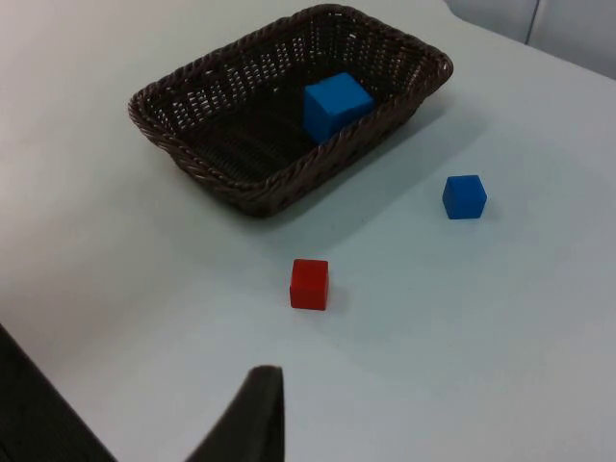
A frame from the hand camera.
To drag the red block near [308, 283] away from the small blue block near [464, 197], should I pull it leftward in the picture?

Yes

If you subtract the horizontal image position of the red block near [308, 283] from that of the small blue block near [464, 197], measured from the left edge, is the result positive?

Yes

